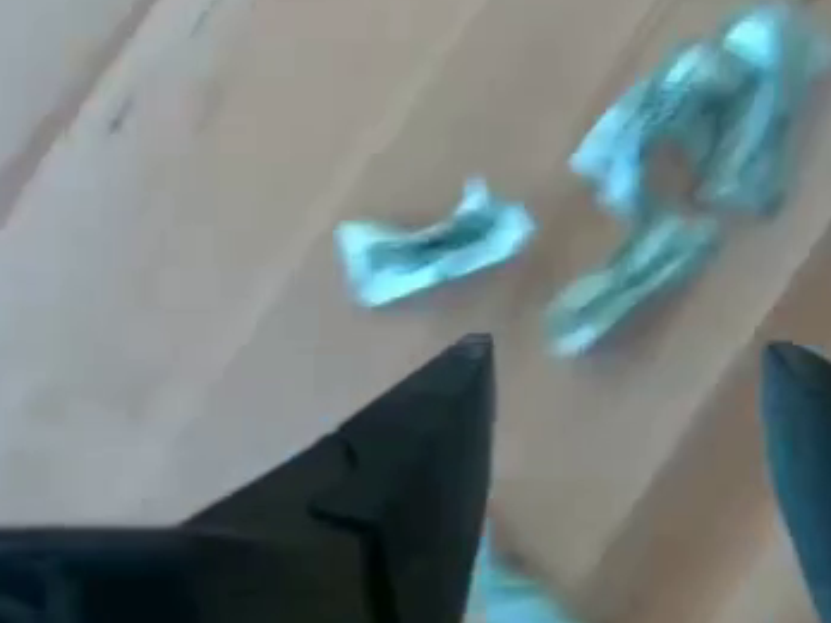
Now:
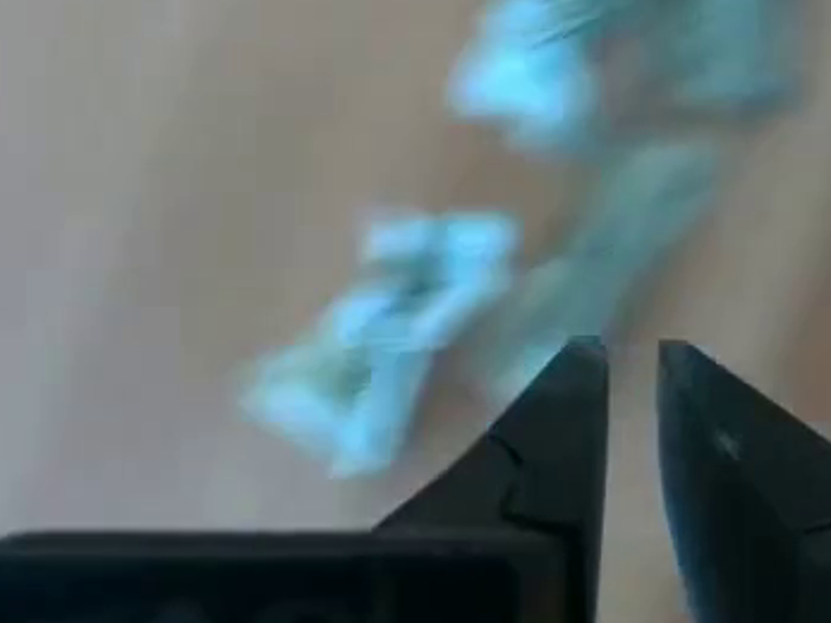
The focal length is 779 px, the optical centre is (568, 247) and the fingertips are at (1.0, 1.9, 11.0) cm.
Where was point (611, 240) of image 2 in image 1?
[638, 270]
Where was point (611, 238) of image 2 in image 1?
[638, 269]
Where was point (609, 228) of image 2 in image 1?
[638, 263]
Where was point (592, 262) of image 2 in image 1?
[623, 280]
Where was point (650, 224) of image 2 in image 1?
[663, 266]
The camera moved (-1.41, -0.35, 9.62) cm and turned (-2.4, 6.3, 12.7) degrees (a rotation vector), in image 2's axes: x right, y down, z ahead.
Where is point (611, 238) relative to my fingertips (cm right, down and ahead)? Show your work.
In image 1: (638, 269)
Lens distortion: small
With the camera's turn undone = (638, 269) rotated by (2.4, -6.3, -12.7) degrees = (552, 230)
Disparity in x = 552 - 611 = -59 px
Pixels from centre = 552 - 568 = -16 px
Depth = (focal length * move right - pixels from centre * move ahead) / disparity = (779 * (-1.41) - (-16) * 9.62) / (-59) = (-1098.39 - (-153.92)) / (-59) = -944.47 / (-59) = 16.0 cm
Right of the camera = (x - centre x) * depth / focal length = (611 - 568) * 16.0 / 779 = 0.9 cm
Down from the camera = (y - centre y) * depth / focal length = (238 - 247) * 16.0 / 779 = -0.2 cm
Offset = (right, down, depth) - fingertips = (0.9, -0.2, 16.0) - (1.0, 1.9, 11.0) = (-0.1, -2.1, 5.0) cm
Between the fingers? no
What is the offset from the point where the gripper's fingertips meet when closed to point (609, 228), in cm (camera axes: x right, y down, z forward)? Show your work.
In image 1: (638, 263)
Lens distortion: small
With the camera's turn undone = (638, 263) rotated by (2.4, -6.3, -12.7) degrees = (551, 224)
Disparity in x = 551 - 609 = -58 px
Pixels from centre = 551 - 568 = -17 px
Depth = (focal length * move right - pixels from centre * move ahead) / disparity = (779 * (-1.41) - (-17) * 9.62) / (-58) = (-1098.39 - (-163.54)) / (-58) = -934.85 / (-58) = 16.1 cm
Right of the camera = (x - centre x) * depth / focal length = (609 - 568) * 16.1 / 779 = 0.8 cm
Down from the camera = (y - centre y) * depth / focal length = (228 - 247) * 16.1 / 779 = -0.4 cm
Offset = (right, down, depth) - fingertips = (0.8, -0.4, 16.1) - (1.0, 1.9, 11.0) = (-0.2, -2.3, 5.1) cm
Between the fingers? no
